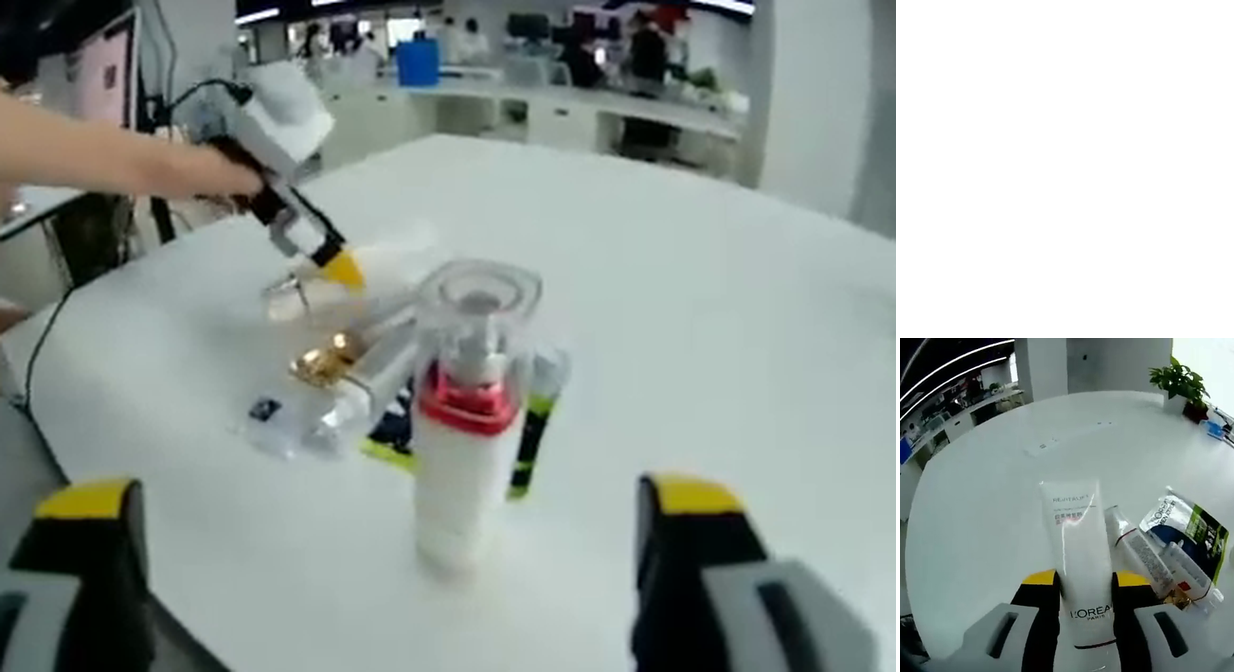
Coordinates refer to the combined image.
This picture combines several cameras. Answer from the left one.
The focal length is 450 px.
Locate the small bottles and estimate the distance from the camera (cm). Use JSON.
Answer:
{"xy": [357, 384], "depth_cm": 30.5}

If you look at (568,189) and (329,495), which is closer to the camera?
(329,495)

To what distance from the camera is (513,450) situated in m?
0.182

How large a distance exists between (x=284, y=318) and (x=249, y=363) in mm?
69

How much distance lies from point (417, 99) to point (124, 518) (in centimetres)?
288.1

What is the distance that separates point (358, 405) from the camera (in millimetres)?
297

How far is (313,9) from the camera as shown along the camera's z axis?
165.54 inches

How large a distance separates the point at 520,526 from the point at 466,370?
145mm

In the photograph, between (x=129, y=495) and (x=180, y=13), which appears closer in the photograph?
(x=129, y=495)

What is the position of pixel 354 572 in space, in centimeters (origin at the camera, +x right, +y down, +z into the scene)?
(-4.7, 13.3, 21.8)

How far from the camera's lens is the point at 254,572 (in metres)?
0.209

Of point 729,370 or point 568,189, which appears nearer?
point 729,370

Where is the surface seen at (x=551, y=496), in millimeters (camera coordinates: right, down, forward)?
(67, 102, 263)

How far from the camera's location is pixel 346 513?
25.1cm

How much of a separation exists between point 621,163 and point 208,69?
405.3 centimetres

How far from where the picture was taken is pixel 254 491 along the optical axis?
25.7 centimetres

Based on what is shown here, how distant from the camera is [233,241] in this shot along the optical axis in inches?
22.72

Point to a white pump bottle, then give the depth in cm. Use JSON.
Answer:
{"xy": [466, 459], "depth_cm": 16.4}

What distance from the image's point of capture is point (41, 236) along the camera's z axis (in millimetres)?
1144
